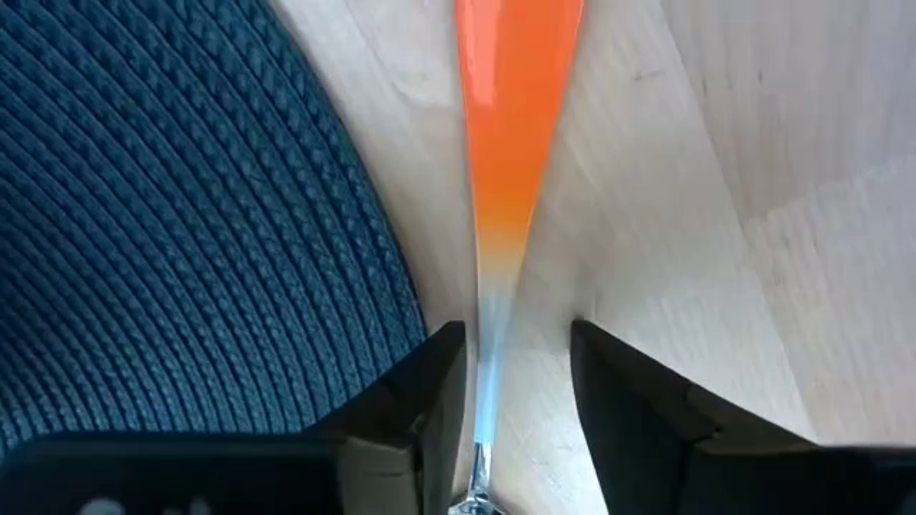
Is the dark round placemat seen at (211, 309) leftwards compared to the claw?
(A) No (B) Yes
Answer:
B
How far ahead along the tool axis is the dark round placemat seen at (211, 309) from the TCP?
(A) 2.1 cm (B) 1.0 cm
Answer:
B
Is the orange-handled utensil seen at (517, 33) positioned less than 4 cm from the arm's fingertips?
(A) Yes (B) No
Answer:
B
